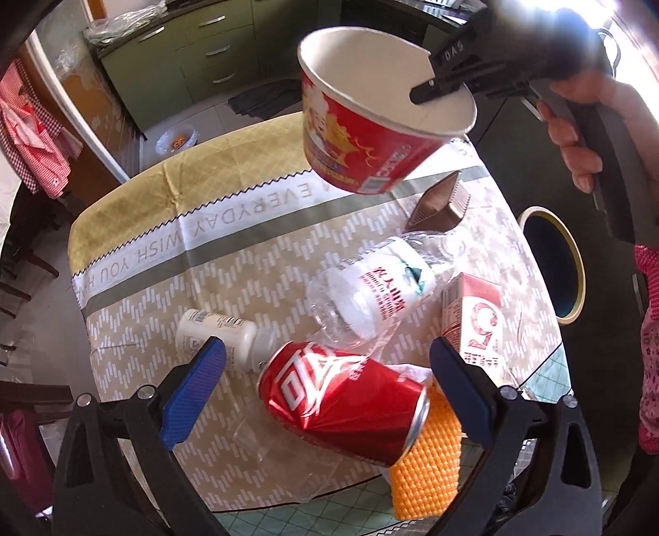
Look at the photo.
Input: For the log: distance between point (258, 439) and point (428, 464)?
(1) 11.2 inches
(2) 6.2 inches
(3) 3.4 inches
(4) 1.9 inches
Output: (2)
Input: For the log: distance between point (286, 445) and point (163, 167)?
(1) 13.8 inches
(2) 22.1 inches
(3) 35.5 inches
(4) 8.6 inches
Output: (1)
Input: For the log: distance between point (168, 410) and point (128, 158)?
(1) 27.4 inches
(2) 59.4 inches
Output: (2)
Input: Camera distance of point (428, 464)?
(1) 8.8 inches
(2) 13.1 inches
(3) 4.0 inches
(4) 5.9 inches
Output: (4)
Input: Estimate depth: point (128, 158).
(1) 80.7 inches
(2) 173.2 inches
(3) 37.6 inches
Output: (3)
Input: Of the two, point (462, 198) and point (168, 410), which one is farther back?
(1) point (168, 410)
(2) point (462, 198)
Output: (2)
